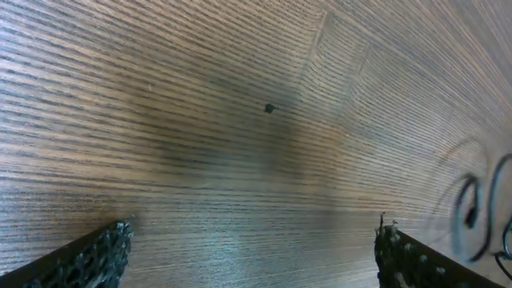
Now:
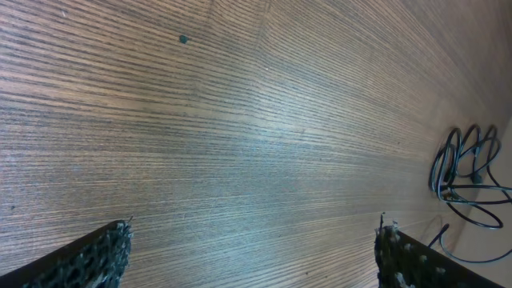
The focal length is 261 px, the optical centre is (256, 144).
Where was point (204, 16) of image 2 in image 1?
[294, 82]
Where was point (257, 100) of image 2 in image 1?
[332, 169]
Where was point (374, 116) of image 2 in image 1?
[442, 177]
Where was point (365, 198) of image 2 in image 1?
hidden
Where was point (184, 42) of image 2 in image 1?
[270, 111]
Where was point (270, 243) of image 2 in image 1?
out of view
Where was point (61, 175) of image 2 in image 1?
hidden
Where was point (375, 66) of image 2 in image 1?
[452, 125]
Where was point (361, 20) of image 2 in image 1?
[447, 77]
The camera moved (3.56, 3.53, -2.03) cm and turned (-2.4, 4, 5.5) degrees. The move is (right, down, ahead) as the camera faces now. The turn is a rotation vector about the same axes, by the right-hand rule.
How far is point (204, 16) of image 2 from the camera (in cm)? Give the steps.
Match in image 1: (294, 82)
Lens distortion: small
Corrected for the turn = (294, 82) rotated by (2.4, -4, -5.5) degrees = (269, 68)
Disparity in x = 269 - 204 = 65 px
Pixels from centre = 269 - 256 = 13 px
Depth = (focal length * move right - pixels from centre * move ahead) / disparity = (261 * 3.56 - 13 * (-2.03)) / 65 = (929.16 - (-26.39)) / 65 = 955.55 / 65 = 14.7 cm
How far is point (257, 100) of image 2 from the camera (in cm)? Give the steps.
Match in image 1: (332, 169)
Lens distortion: small
Corrected for the turn = (332, 169) rotated by (2.4, -4, -5.5) degrees = (314, 151)
Disparity in x = 314 - 257 = 57 px
Pixels from centre = 314 - 256 = 58 px
Depth = (focal length * move right - pixels from centre * move ahead) / disparity = (261 * 3.56 - 58 * (-2.03)) / 57 = (929.16 - (-117.74)) / 57 = 1046.9 / 57 = 18.4 cm
